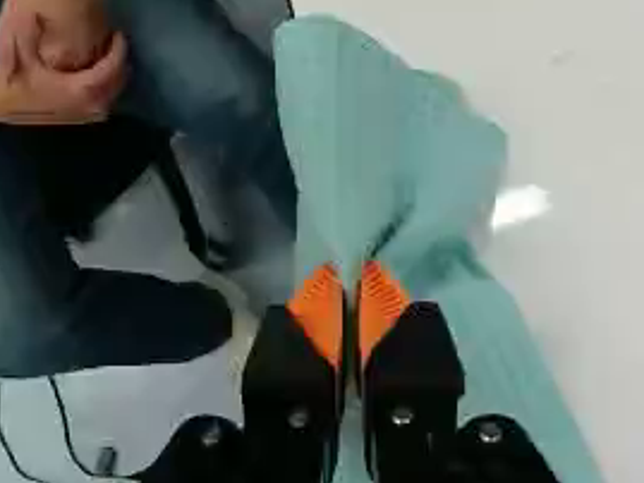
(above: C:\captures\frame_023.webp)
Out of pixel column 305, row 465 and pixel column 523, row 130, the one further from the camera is pixel column 523, row 130.
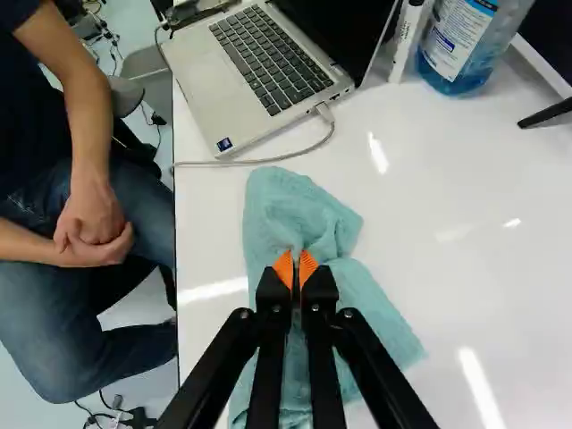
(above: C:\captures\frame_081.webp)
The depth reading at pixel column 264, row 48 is 13.6 in.
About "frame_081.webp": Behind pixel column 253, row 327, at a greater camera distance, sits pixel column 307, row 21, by 8.4 in.
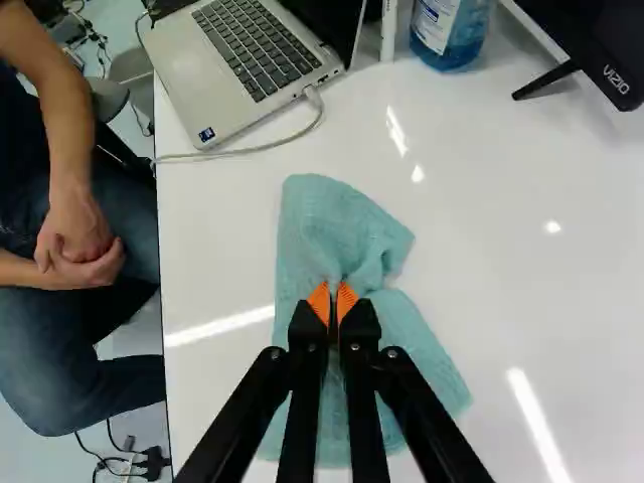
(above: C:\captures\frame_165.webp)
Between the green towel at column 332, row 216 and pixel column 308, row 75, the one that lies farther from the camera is pixel column 308, row 75.
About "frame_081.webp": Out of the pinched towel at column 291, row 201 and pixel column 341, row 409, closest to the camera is pixel column 341, row 409.
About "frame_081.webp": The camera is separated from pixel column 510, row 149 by 9.7 in.
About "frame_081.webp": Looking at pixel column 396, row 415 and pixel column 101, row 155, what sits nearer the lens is pixel column 396, row 415.
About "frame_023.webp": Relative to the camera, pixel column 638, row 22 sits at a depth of 10.7 in.
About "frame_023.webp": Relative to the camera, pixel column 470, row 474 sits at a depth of 4.8 in.
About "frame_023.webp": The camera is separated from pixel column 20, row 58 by 22.2 in.
